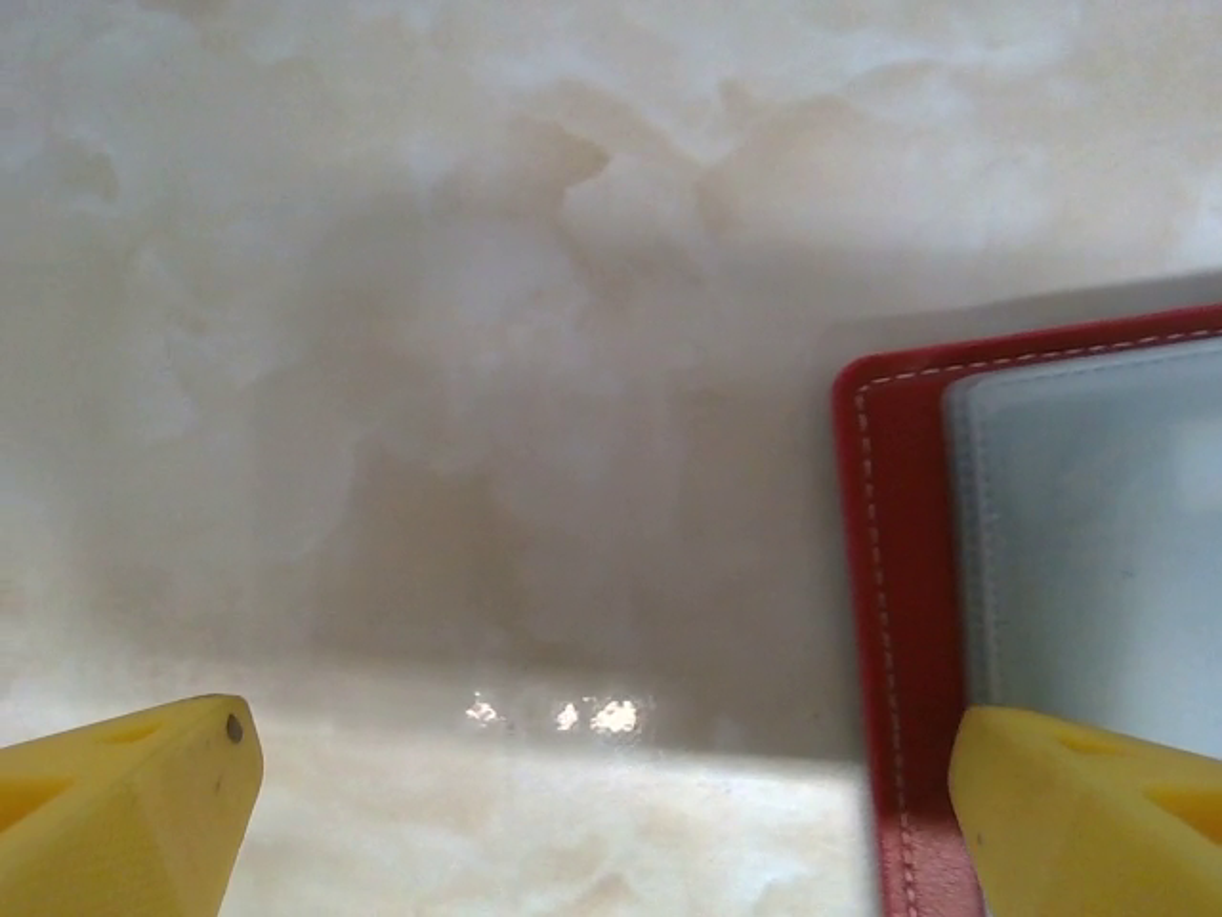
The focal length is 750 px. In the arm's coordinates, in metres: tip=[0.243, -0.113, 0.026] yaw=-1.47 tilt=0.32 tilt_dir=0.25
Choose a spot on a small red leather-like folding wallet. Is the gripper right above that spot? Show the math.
Small red leather-like folding wallet: pixel (898, 495)
Spot straight below the gripper: (610, 681)
Gap right in the image ~ 0.039 m
Gap up in the image ~ 0.029 m
Image right, in the arm's axes = (cos(yaw), sin(yaw)) = (cos(-1.47), sin(-1.47)) = (0.101, -0.995)
Image up, in the arm's axes = (-sin(yaw), cos(yaw)) = (0.995, 0.101)
Move = gap right * image right + gap up * image up = 0.039 * (0.101, -0.995) + 0.029 * (0.995, 0.101) = (0.033, -0.036) m
New position = tip + move = (0.243, -0.113) + (0.033, -0.036) = (0.276, -0.149) m
Length of the move = sqrt(0.033**2 + (-0.036)**2) = 0.049 m
Lined up (within 0.02 m)? 0.049 >= 0.02, so no
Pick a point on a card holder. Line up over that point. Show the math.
Card holder: pixel (1089, 457)
Spot straight below the gripper: (610, 681)
Gap right in the image ~ 0.059 m
Gap up in the image ~ 0.036 m
Image right, in the arm's axes = (cos(yaw), sin(yaw)) = (cos(-1.47), sin(-1.47)) = (0.101, -0.995)
Image up, in the arm's axes = (-sin(yaw), cos(yaw)) = (0.995, 0.101)
Move = gap right * image right + gap up * image up = 0.059 * (0.101, -0.995) + 0.036 * (0.995, 0.101) = (0.042, -0.055) m
New position = tip + move = (0.243, -0.113) + (0.042, -0.055) = (0.285, -0.168) m
Length of the move = sqrt(0.042**2 + (-0.055)**2) = 0.069 m
Lined up before moving (within 0.02 m)? 0.069 >= 0.02, so no
